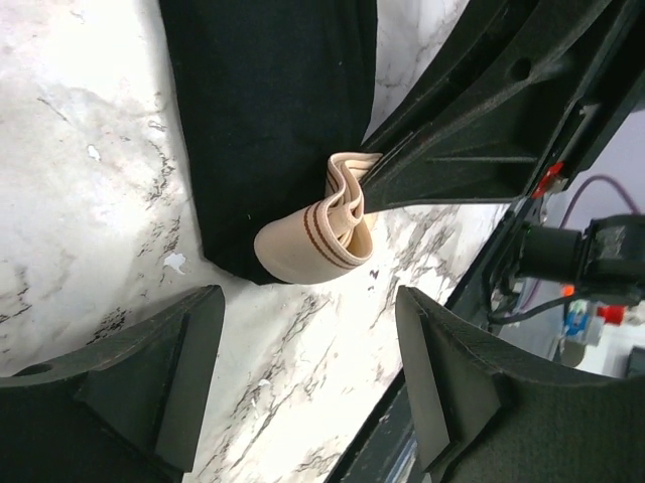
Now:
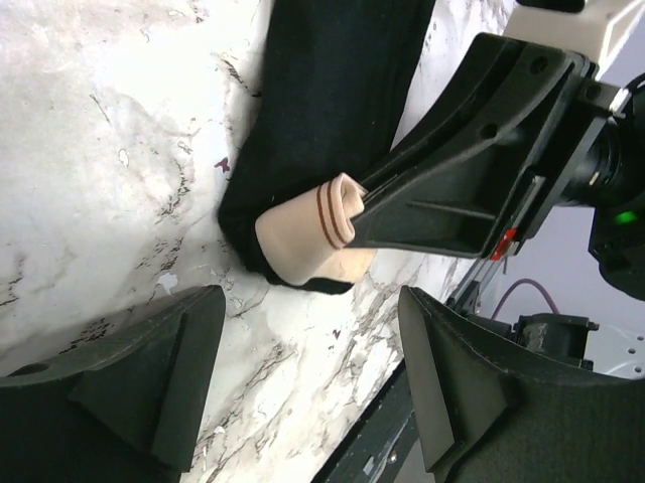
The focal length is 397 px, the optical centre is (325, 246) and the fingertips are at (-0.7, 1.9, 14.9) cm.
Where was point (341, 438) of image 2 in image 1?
[397, 369]
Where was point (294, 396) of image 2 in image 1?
[338, 340]
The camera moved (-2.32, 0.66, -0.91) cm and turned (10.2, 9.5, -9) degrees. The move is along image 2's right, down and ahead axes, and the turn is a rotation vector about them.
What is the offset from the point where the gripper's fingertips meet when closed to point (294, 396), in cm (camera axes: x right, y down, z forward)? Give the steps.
Same point in image 1: (338, 340)
Lens distortion: small
With the camera's turn undone = (338, 340) rotated by (-10.2, -9.5, 9) degrees = (249, 416)
Shift in x = 249 - 294 = -45 px
Pixels from centre = 249 - 325 = -76 px
Depth = (focal length * move right - pixels from centre * move ahead) / shift = (397 * (-2.32) - (-76) * (-0.91)) / (-45) = (-921.04 - 69.16) / (-45) = -990.2 / (-45) = 22.0 cm
Right of the camera = (x - centre x) * depth / focal length = (294 - 325) * 22.0 / 397 = -1.7 cm
Down from the camera = (y - centre y) * depth / focal length = (396 - 246) * 22.0 / 397 = 8.3 cm
Offset = (right, down, depth) - fingertips = (-1.7, 8.3, 22.0) - (-0.7, 1.9, 14.9) = (-1.0, 6.4, 7.1) cm
Between the fingers? no
